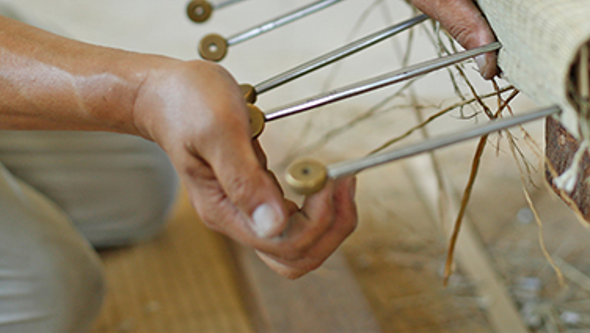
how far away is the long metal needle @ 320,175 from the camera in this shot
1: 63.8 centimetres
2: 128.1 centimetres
1

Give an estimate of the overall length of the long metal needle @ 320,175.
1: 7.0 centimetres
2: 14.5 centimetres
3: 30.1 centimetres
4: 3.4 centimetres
2

